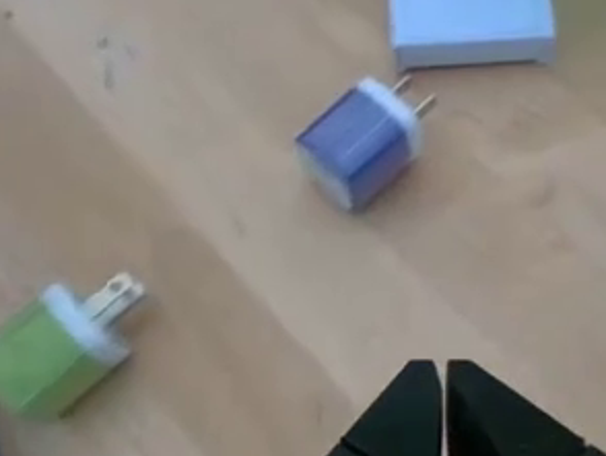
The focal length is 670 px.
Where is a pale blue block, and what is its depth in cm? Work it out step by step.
Position in the image: (468, 19)
Edges: (389, 23), (552, 16)
Span in the image = √((552 − 389)² + (23 − 16)²) = 163 px
Real span ≈ 6.2 cm
Depth = focal length × real span ÷ span in the image = 670 × 6.2 ÷ 163 = 25.5 cm
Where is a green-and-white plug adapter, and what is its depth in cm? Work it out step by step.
Position in the image: (56, 349)
Edges: (34, 303), (100, 379)
Span in the image = √((100 − 34)² + (379 − 303)²) = 101 px
Real span ≈ 3.1 cm
Depth = focal length × real span ÷ span in the image = 670 × 3.1 ÷ 101 = 20.6 cm
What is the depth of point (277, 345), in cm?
22.7
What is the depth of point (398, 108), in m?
0.23
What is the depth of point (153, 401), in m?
0.22
